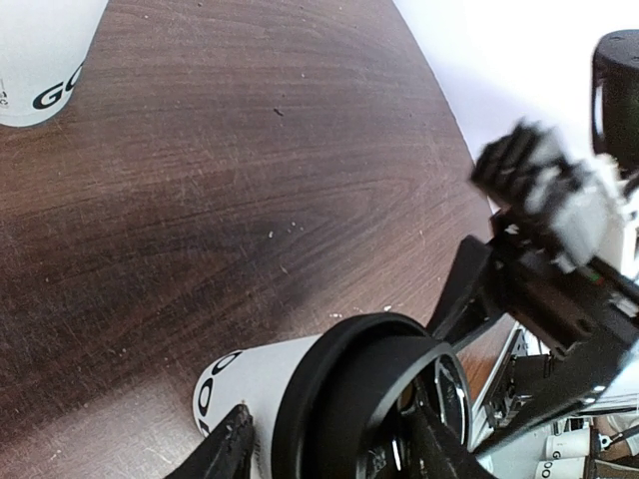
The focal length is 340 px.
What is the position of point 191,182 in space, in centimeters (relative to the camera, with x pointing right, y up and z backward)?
(-8.2, 4.1, -18.8)

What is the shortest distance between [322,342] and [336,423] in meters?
0.023

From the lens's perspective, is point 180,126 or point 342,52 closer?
point 180,126

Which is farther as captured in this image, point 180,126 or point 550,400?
point 180,126

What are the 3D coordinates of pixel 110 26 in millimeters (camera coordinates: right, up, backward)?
(-150, 153, -162)

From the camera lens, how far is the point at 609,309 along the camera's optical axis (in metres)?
0.103

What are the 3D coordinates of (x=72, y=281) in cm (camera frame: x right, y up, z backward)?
(-12.5, -1.6, -13.1)

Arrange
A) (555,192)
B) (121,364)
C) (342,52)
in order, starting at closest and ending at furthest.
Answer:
1. (555,192)
2. (121,364)
3. (342,52)

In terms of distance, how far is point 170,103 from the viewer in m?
0.187

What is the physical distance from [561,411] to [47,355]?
24.2 centimetres

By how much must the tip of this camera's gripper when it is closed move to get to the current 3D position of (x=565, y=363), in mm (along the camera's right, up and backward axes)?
(93, 8, -12)

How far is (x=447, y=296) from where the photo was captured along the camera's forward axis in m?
0.158

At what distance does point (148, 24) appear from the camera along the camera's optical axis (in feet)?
0.599

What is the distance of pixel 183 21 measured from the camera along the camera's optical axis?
20.3cm

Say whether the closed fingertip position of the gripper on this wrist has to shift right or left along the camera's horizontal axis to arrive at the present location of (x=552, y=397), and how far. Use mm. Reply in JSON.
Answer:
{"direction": "right", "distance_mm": 87}

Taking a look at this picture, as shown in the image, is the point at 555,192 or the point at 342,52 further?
the point at 342,52

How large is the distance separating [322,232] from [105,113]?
17.2 cm

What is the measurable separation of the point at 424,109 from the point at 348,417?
0.463 m

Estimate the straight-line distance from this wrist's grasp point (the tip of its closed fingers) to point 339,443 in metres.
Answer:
0.022

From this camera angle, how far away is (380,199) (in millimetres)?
313

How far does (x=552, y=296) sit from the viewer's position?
0.125 metres

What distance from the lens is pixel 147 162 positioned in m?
0.171

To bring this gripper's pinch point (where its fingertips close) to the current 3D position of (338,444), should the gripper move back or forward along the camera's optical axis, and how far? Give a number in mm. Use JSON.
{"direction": "back", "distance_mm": 21}

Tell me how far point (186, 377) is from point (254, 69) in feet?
0.757

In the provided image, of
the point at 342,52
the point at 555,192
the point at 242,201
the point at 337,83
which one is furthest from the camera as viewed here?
the point at 342,52

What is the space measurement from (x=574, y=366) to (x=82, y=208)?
0.237 metres

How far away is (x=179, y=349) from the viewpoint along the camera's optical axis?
16.1 cm
